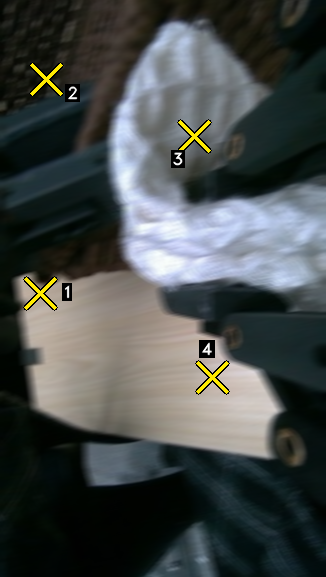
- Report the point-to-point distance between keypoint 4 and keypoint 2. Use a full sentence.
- The distance of keypoint 4 from keypoint 2 is about 319 mm.
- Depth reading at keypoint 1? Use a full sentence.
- In camera coordinates, keypoint 1 has a depth of 368 mm.
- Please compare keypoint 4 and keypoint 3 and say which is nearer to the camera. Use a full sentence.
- Looking at keypoint 4 and keypoint 3, what sits nearer the lens is keypoint 3.
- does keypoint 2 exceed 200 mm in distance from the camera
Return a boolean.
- True
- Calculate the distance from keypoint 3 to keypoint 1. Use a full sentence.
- Measured point to point, keypoint 3 and keypoint 1 are 332 mm apart.
